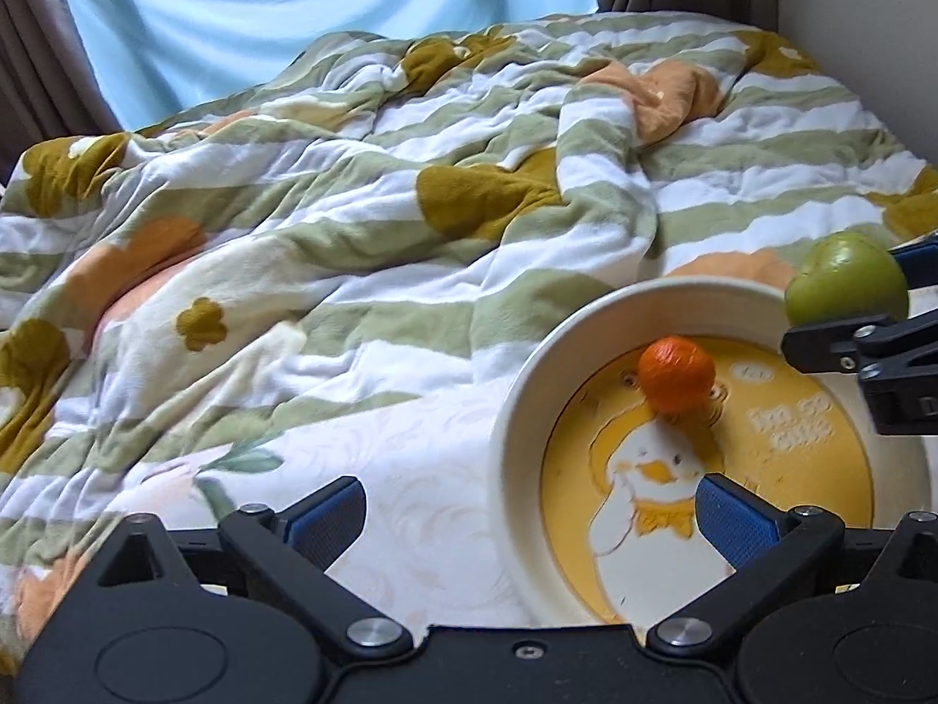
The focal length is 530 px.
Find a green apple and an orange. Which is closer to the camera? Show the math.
Green apple: pixel (848, 278), depth: about 16.7 cm
Orange: pixel (676, 373), depth: about 21.9 cm
Comparison: 16.7 < 21.9
Closer to the camera: green apple
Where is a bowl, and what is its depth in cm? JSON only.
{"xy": [621, 322], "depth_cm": 24.9}
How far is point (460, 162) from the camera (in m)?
0.683
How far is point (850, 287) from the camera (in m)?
0.166
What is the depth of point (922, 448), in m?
0.181
